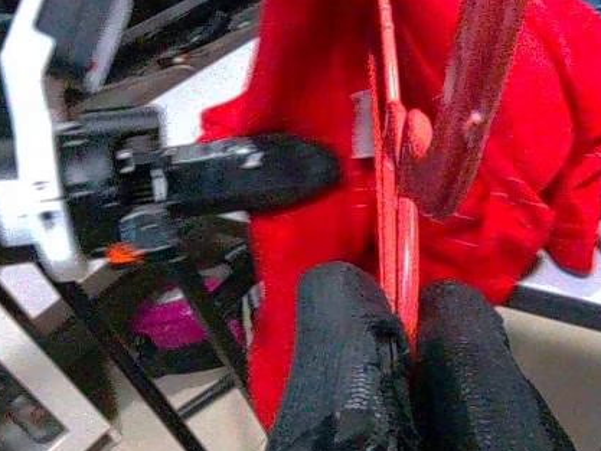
Q: Depth-wise, which is further back, point (156, 189) or point (300, 391)? Tell me briefly.
A: Point (156, 189).
Q: What is the Euclidean distance between point (535, 247) and point (156, 189)? Tell me briefly.
A: The distance is about 155 mm.
Q: How far does point (300, 391) sit from point (342, 287)? Tell me briefly.
A: 20 mm
Q: How far back from the lens is point (493, 185)? Tell me briefly.
A: 230 mm, roughly.
Q: Can you tell how far point (535, 247) is from the camera? Tell me briefly.
A: It's roughly 236 mm from the lens.
Q: How do point (342, 287) and point (162, 252) compare, which is closer to the camera? Tell me briefly.
A: That would be point (342, 287).
Q: From where this photo was taken, how far away is point (270, 20)? Tell me briefly.
A: Point (270, 20) sits about 207 mm away.
Q: what is distance between point (270, 20) and point (493, 185)
Tell me briefly.
A: About 107 mm, straight-line.
